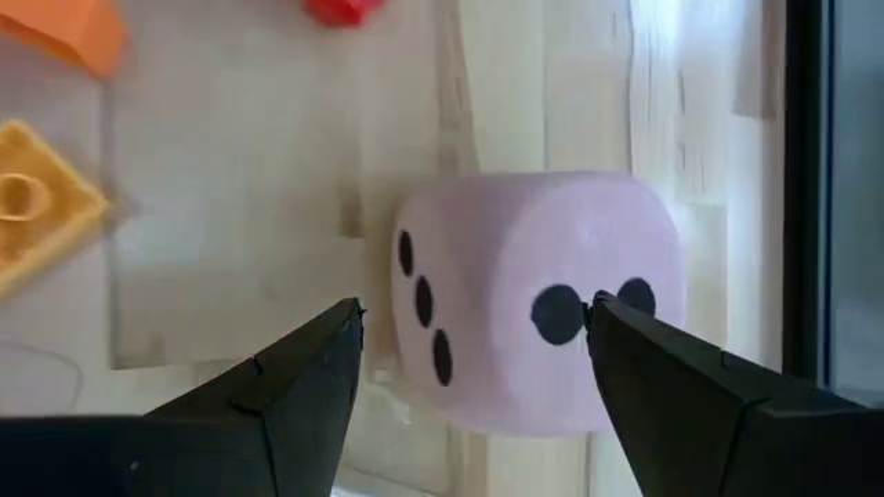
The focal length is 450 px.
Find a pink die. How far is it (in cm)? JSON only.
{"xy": [514, 242], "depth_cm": 11.8}
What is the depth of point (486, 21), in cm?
20.5
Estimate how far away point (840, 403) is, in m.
0.060
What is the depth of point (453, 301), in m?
0.129
